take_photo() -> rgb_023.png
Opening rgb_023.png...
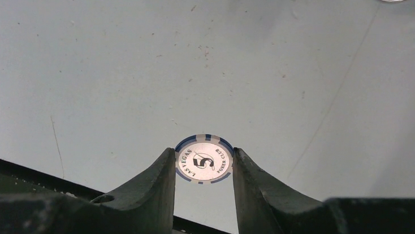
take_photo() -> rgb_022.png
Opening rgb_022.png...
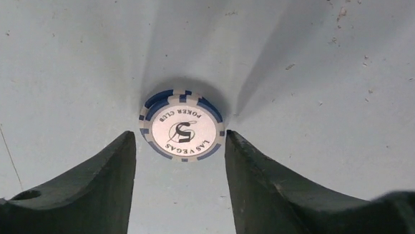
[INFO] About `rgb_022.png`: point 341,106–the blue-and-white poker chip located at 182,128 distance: 7.6 centimeters
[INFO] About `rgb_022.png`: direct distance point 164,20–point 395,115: 11.7 centimeters
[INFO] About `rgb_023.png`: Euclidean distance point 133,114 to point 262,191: 19.3 centimeters
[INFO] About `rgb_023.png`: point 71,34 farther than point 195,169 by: 6.7 centimeters
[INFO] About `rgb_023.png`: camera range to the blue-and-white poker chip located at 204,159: 15.1 centimeters
